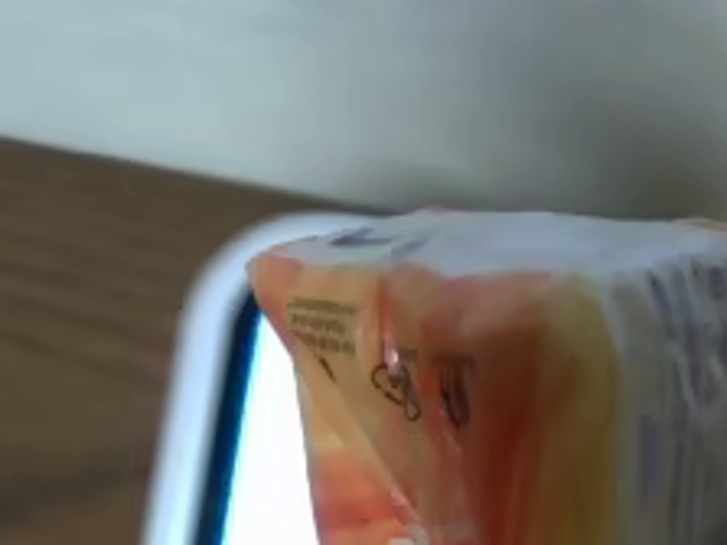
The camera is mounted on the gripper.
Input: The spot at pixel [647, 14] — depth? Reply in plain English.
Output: The depth is 0.207 m.
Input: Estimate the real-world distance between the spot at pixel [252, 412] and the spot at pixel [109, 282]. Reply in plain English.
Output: My estimate is 0.115 m.
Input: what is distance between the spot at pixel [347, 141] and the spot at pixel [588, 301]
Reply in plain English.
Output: I get 0.197 m.
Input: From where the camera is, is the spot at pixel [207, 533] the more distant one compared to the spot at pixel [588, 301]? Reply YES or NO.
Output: YES
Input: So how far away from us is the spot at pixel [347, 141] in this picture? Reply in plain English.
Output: I'd estimate 0.267 m.
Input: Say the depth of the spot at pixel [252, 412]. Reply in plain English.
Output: I'd estimate 0.186 m.
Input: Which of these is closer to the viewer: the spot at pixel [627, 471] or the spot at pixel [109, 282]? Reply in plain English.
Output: The spot at pixel [627, 471] is the nearer one.
